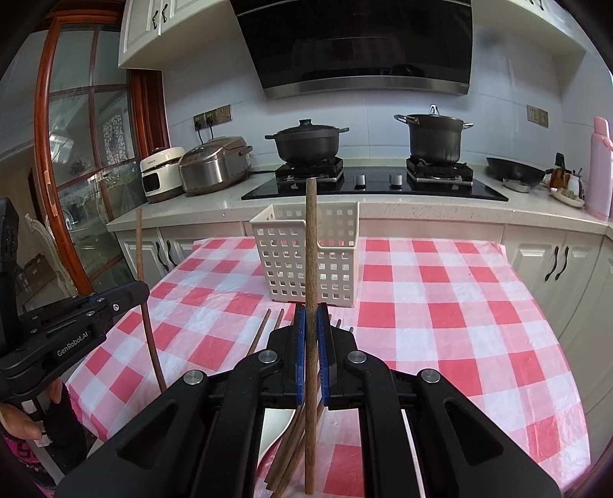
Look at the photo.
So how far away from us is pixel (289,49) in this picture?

Measured from the camera, pixel (289,49) is 0.671 meters away.

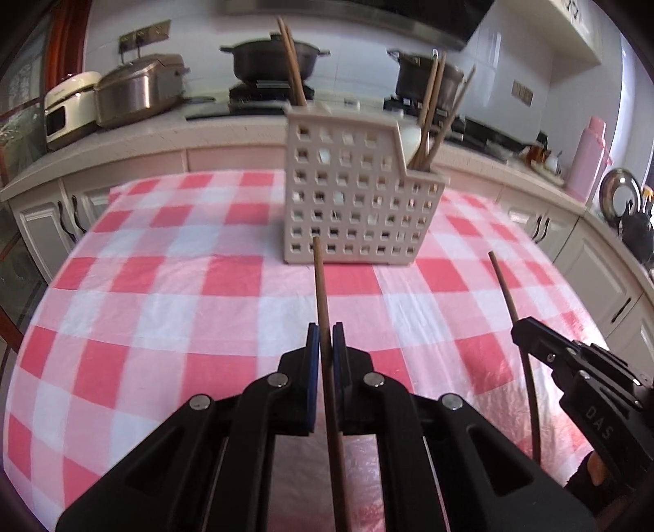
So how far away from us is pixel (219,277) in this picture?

Measured from the camera, pixel (219,277) is 0.225 meters away.

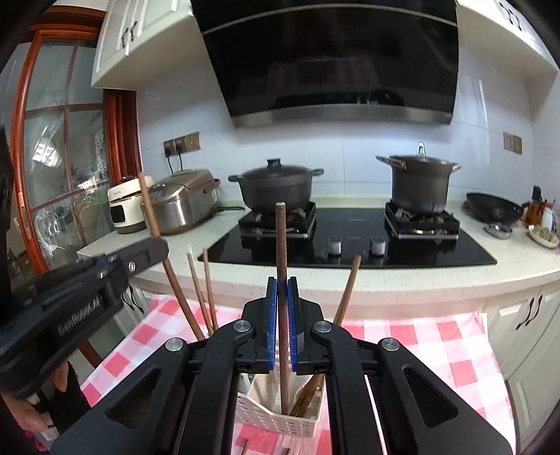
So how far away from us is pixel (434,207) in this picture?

Measured from the camera, pixel (434,207) is 0.490 meters away.

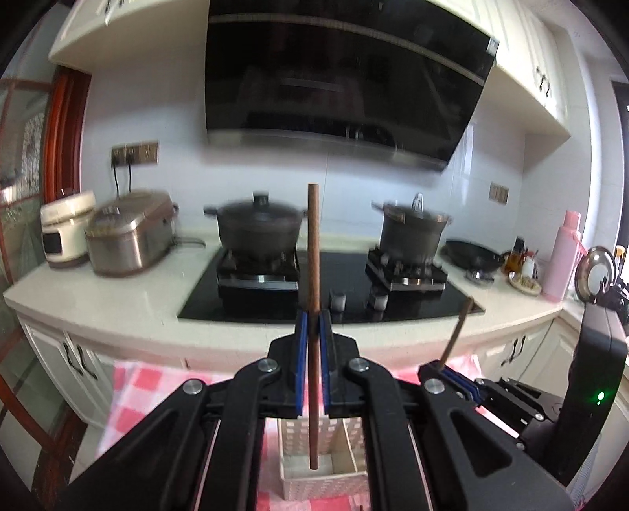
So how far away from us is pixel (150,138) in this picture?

Measured from the camera, pixel (150,138) is 0.713 meters away.

